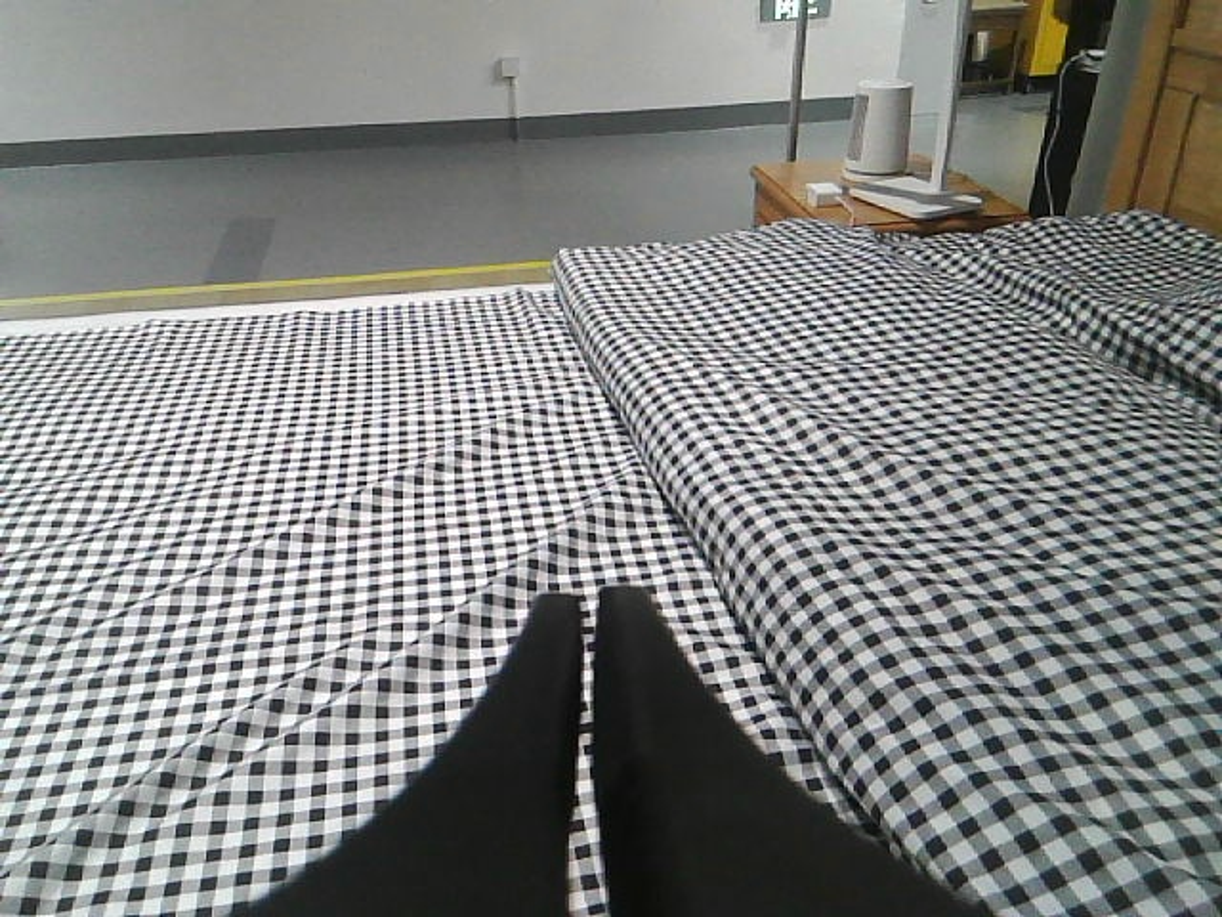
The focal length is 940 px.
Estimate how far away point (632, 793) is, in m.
0.09
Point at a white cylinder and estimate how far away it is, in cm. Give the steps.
Pixel: (881, 125)
Opposite edges: (875, 175), (882, 80)
Apparent size = sqrt((882 - 875)**2 + (175 - 80)**2) = 95 px
Real size ~ 18.5 cm
Depth = focal length * real size / apparent size = 940 * 18.5 / 95 = 183.1 cm
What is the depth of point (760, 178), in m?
2.10
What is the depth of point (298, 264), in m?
3.22
